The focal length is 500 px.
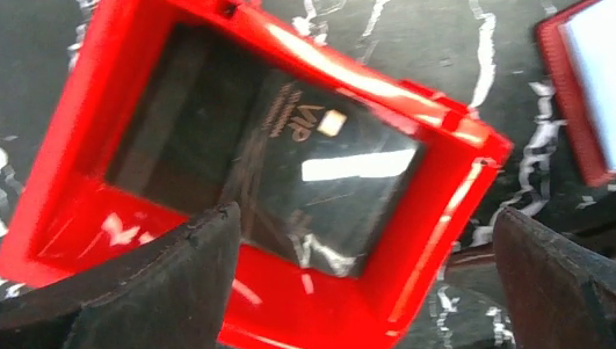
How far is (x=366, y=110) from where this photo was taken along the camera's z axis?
0.256 m

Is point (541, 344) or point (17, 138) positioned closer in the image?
point (541, 344)

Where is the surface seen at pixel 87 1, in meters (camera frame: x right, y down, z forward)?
(-0.097, -0.077, 0.233)

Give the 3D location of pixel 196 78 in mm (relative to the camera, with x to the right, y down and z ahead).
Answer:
(-51, -45, 242)

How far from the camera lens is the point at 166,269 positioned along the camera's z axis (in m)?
0.101

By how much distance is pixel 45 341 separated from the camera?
6.7 cm

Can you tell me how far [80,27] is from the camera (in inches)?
9.28

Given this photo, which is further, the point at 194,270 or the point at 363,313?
the point at 363,313

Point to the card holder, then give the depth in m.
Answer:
(575, 103), 0.260 m

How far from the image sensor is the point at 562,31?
0.244 meters

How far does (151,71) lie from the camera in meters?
0.238

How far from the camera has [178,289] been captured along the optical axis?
0.108m

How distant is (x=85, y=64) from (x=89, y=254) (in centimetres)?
7.3

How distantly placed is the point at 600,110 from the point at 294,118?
168 millimetres

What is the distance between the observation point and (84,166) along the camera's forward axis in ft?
0.708

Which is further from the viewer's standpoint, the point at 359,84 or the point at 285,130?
the point at 285,130

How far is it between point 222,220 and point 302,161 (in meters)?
0.129

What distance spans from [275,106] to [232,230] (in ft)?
0.378

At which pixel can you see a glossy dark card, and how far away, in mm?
(318, 151), 261 mm
